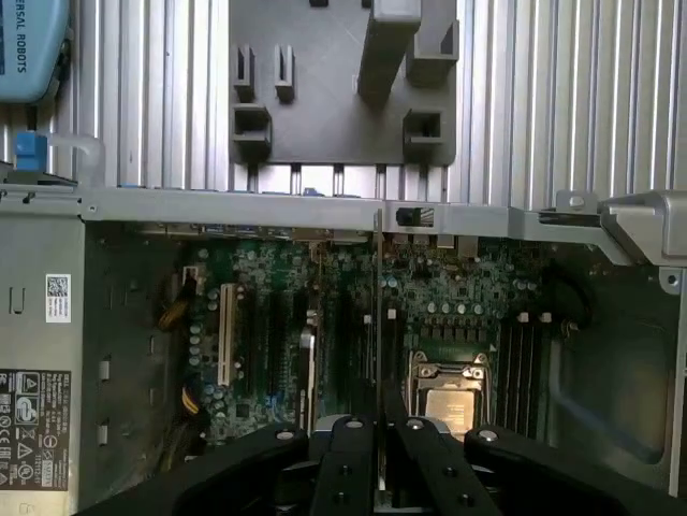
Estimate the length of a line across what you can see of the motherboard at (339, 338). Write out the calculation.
Physical span ≈ 27.5 cm
Edge pixels: (187, 342), (500, 335)
Span in the image = √((500 − 187)² + (342 − 335)²) = 313 px
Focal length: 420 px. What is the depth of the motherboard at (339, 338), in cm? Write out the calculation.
Distance = focal length × physical span / span in the image = 420 × 27.5 / 313 = 36.9 cm
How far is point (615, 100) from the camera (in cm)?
39.8
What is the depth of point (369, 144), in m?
0.386
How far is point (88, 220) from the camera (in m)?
0.218
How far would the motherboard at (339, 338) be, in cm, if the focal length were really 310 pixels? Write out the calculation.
Distance = focal length × physical span / span in the image = 310 × 27.5 / 313 = 27.2 cm
